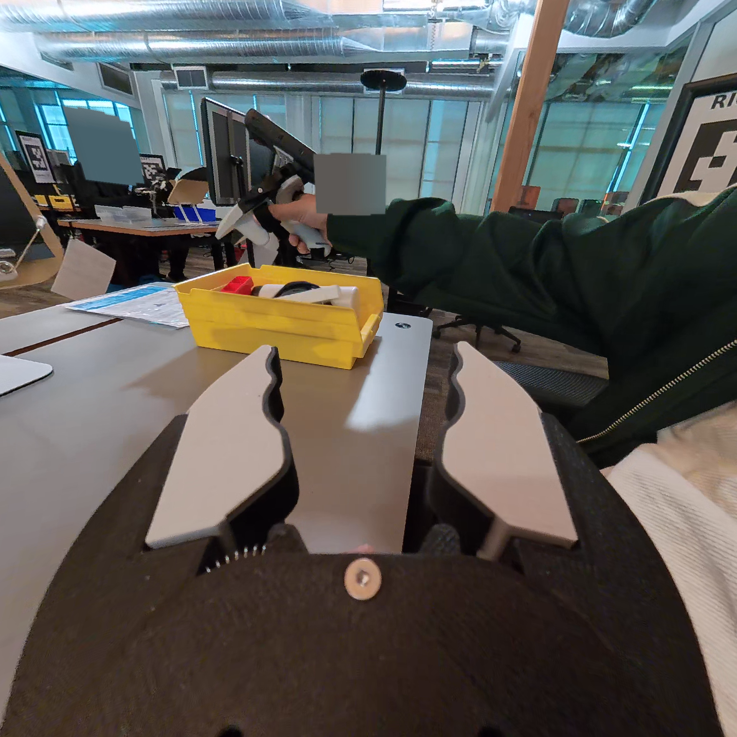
**Question:** between pixel column 448, row 504 and pixel column 484, row 222 which is further from camera
**Answer:** Pixel column 484, row 222.

**Question:** whats closer to the camera pixel column 658, row 175 or the green sleeve at column 478, row 259
**Answer:** The green sleeve at column 478, row 259.

**Question:** Could you tell me how far apart pixel column 585, row 396 and the green sleeve at column 478, row 259 really are?
**Answer:** Approx. 21.8cm.

**Question:** Between pixel column 585, row 396 and pixel column 85, row 282, which is nearer the lens?
**Answer:** Pixel column 585, row 396.

**Question:** Depth reading at pixel column 352, row 415?
**Answer:** Approx. 37.5cm.

